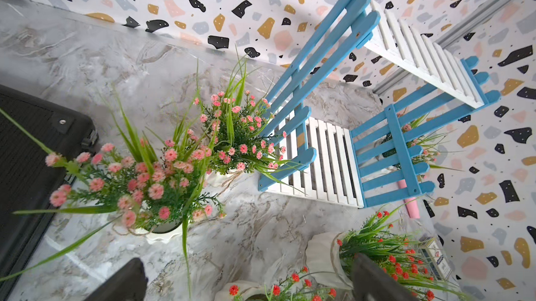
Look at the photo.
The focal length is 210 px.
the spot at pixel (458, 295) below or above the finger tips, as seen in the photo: Below.
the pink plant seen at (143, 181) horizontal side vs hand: Left.
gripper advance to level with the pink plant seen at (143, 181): 9 centimetres.
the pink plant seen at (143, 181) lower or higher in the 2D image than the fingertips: Higher.
